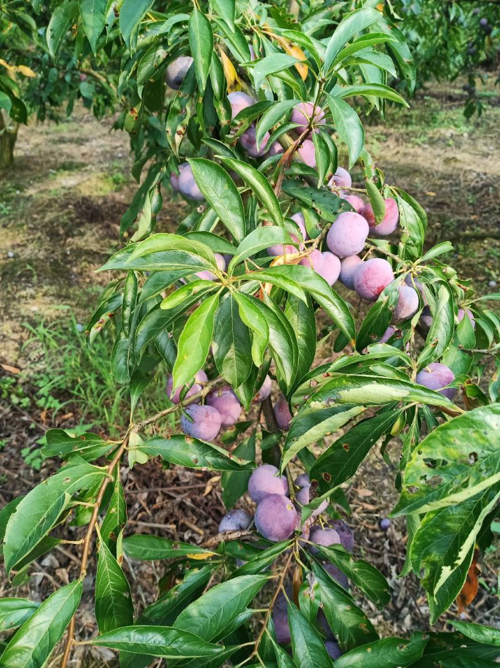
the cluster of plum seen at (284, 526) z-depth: 69.5 centimeters.
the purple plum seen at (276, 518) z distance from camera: 69.4 centimeters.
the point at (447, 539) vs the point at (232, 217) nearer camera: The point at (447, 539).
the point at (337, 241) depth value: 68.4 centimeters.
